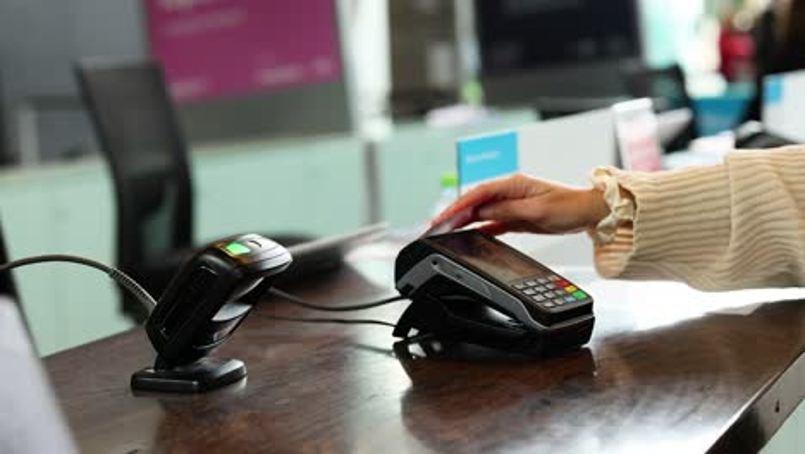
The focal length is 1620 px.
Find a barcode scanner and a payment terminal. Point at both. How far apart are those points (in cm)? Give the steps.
Barcode scanner: at (207, 313), depth ≈ 139.2 cm
Payment terminal: at (489, 296), depth ≈ 145.8 cm
Difference across the image ≈ 24.6 cm
Depth difference = 145.8 − 139.2 = 6.6 cm
Total distance = √(difference across the image² + depth difference²) = √(24.6² + 6.6²) = 25.5 cm
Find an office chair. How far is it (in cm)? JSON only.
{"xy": [145, 171], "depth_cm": 315.9}
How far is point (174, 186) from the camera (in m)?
3.264
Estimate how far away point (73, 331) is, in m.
3.298
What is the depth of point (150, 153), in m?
3.189
